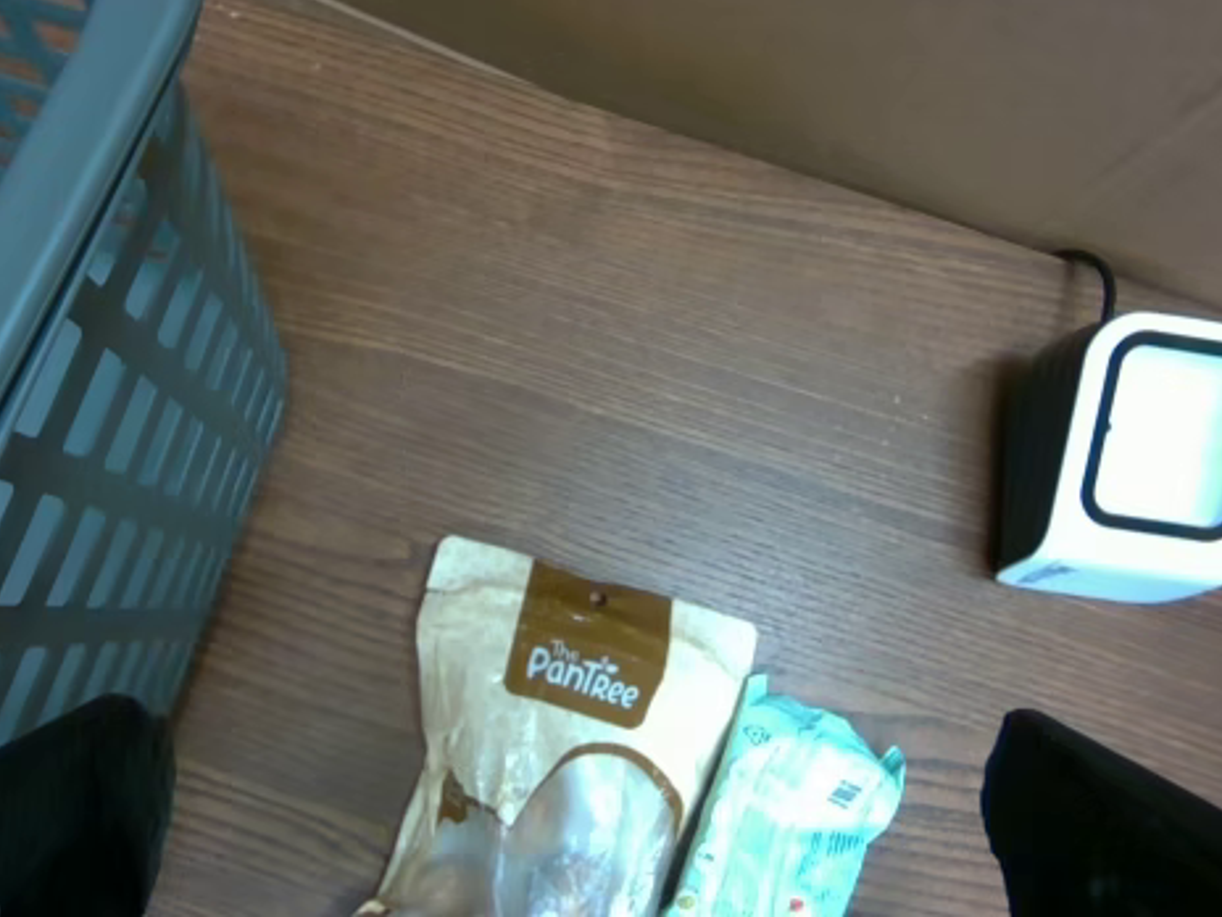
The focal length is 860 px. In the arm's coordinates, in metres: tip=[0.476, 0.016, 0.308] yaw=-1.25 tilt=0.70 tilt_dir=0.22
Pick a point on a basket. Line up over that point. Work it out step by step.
Basket: pixel (9, 367)
Going straight down, the gripper lands at: (511, 680)
Error right in the image: about -0.086 m
Error up in the image: about 0.053 m
Image right, in the arm's axes = (cos(yaw), sin(yaw)) = (cos(-1.25), sin(-1.25)) = (0.315, -0.949)
Image up, in the arm's axes = (-sin(yaw), cos(yaw)) = (0.949, 0.315)
Move = error right * image right + error up * image up = -0.086 * (0.315, -0.949) + 0.053 * (0.949, 0.315) = (0.023, 0.098) m
Target = tip + move = (0.476, 0.016) + (0.023, 0.098) = (0.499, 0.114) m
Length of the move = sqrt(0.023^2 + 0.098^2) = 0.101 m
Already lined up (within 0.02 m)? 0.101 >= 0.02, so no
